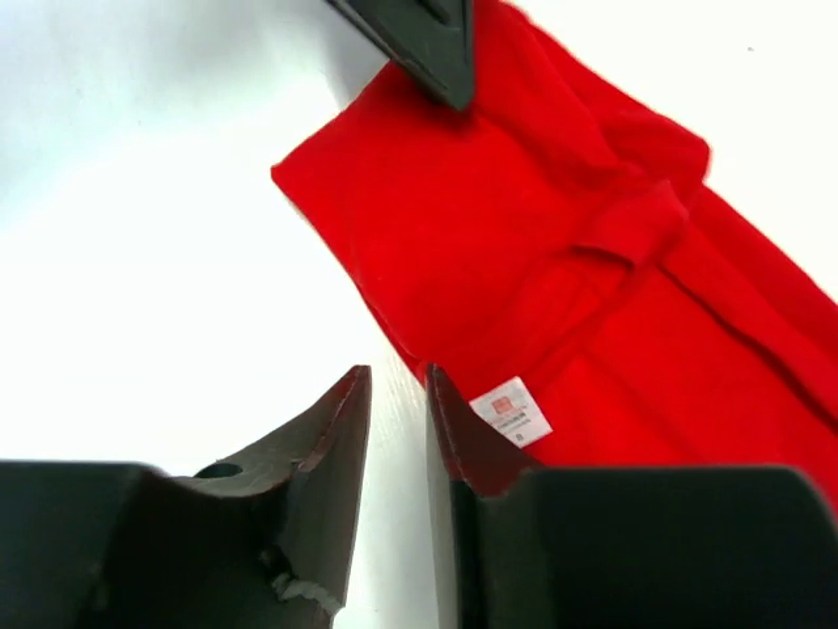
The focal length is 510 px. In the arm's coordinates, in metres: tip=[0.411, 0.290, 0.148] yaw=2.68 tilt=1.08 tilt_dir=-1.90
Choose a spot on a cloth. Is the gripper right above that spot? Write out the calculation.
Cloth: pixel (540, 236)
Going straight down, the gripper lands at: (464, 395)
Error right in the picture ≈ 0.042 m
Error up in the picture ≈ 0.077 m
Picture right, in the arm's axes = (cos(yaw), sin(yaw)) = (cos(2.68), sin(2.68)) = (-0.895, 0.445)
Picture up, in the arm's axes = (-sin(yaw), cos(yaw)) = (-0.445, -0.895)
Move = error right × picture right + error up × picture up = 0.042 × (-0.895, 0.445) + 0.077 × (-0.445, -0.895) = (-0.072, -0.050) m
New position = tip + move = (0.411, 0.290) + (-0.072, -0.050) = (0.339, 0.240) m
Length of the move = √((-0.072)² + (-0.050)²) = 0.088 m
Lined up (within 0.02 m)? 0.088 ≥ 0.02, so no
